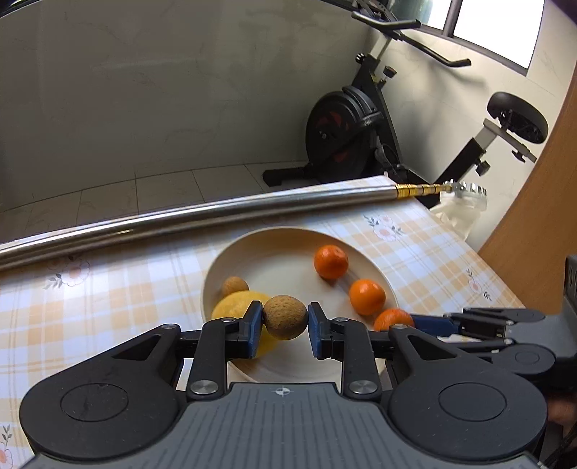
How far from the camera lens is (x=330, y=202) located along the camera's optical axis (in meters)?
0.401

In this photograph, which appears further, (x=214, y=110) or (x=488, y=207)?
(x=214, y=110)

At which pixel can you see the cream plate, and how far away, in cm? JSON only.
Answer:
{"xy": [277, 248], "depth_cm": 31.1}

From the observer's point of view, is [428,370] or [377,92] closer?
[428,370]

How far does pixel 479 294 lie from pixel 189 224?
0.429m

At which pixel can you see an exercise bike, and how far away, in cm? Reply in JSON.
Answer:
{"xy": [360, 133], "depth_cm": 102.9}

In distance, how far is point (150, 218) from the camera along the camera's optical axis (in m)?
0.287

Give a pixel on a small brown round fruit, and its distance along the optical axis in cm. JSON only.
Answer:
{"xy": [284, 316], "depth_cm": 12.7}

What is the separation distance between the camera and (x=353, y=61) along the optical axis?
48.64 inches

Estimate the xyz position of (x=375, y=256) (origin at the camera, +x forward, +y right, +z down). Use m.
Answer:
(0.350, 0.124, 0.017)

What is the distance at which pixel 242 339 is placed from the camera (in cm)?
9.6

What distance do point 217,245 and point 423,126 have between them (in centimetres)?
116.5

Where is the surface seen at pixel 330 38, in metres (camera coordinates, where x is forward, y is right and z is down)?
(1.086, 0.241, -1.062)

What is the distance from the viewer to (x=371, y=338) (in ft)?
0.308

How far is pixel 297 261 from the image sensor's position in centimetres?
31.0

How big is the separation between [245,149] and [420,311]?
4.194 feet

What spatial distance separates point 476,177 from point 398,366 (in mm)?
1076

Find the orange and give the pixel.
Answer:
(391, 319)

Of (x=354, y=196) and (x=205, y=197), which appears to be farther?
(x=205, y=197)

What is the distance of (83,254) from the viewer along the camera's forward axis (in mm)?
256

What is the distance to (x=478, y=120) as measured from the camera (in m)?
0.793
